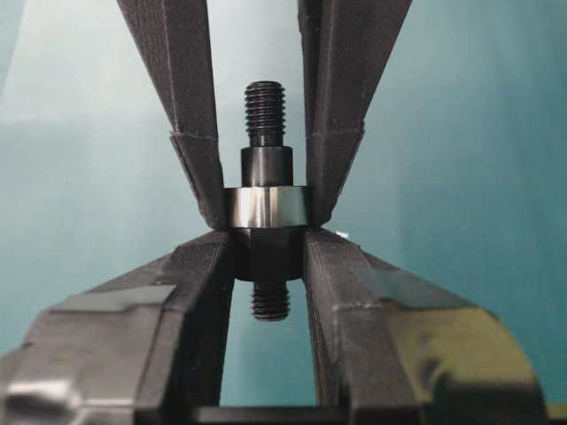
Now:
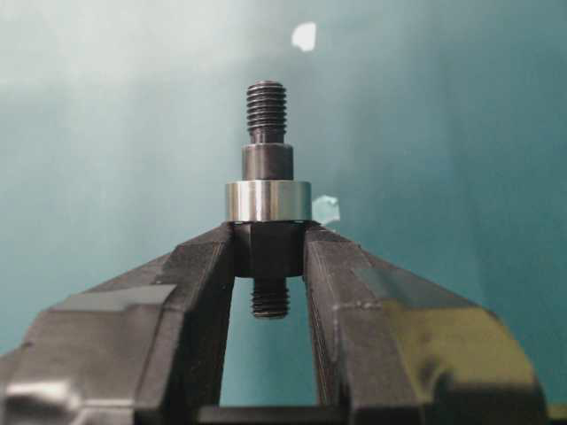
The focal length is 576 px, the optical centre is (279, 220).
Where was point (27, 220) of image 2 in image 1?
[46, 251]
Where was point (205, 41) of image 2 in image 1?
[221, 81]
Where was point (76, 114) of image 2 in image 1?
[96, 149]
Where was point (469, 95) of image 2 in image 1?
[476, 134]
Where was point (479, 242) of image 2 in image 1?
[488, 277]
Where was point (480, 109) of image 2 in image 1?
[488, 148]
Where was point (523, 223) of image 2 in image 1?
[531, 260]
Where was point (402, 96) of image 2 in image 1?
[412, 135]
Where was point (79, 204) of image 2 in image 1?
[97, 237]
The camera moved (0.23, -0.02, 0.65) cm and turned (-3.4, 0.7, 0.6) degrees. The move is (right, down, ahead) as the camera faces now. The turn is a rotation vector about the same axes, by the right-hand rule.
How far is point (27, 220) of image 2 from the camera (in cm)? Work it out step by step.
Same point in image 1: (46, 251)
Lens distortion: small
Corrected for the turn = (46, 251) rotated by (3.4, -0.7, -0.6) degrees = (38, 219)
Disparity in x = 38 − 27 = 11 px
Pixels from centre = 38 − 279 = -241 px
Depth = (focal length × move right − pixels from centre × move ahead) ÷ disparity = (576 × 0.23 − (-241) × 0.65) ÷ 11 = (132.48 − (-156.65)) ÷ 11 = 289.13 ÷ 11 = 26.3 cm
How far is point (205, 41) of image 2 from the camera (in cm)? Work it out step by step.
Same point in image 1: (221, 81)
Lens distortion: small
Corrected for the turn = (221, 81) rotated by (3.4, -0.7, -0.6) degrees = (211, 45)
Disparity in x = 211 − 205 = 6 px, too small to triangulate
Estimated depth ≈ 28.4 cm
